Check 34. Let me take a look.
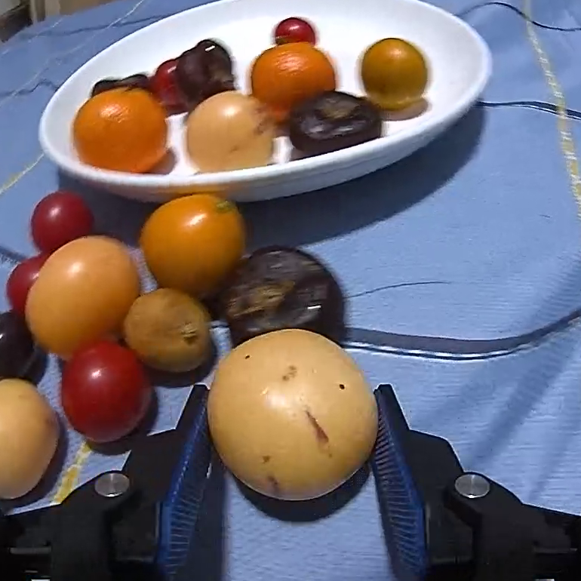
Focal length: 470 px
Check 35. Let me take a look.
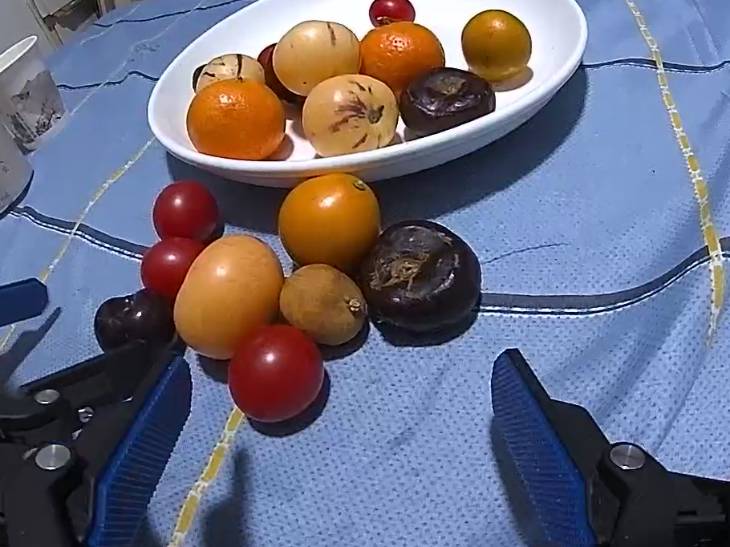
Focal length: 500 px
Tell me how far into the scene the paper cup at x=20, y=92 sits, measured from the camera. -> 336 mm
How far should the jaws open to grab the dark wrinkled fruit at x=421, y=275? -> 41 mm
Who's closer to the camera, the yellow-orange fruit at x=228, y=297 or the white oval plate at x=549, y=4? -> the yellow-orange fruit
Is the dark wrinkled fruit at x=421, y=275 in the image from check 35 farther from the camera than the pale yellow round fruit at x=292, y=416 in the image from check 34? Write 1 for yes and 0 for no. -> 1
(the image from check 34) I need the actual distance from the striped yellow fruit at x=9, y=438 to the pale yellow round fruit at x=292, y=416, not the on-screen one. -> 88 mm
